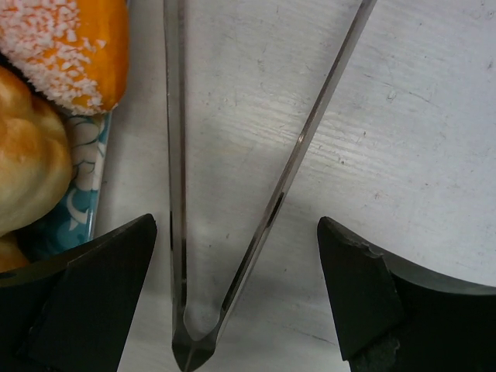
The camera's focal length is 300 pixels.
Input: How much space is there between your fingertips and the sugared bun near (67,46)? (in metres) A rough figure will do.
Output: 0.10
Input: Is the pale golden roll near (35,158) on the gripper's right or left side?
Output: left
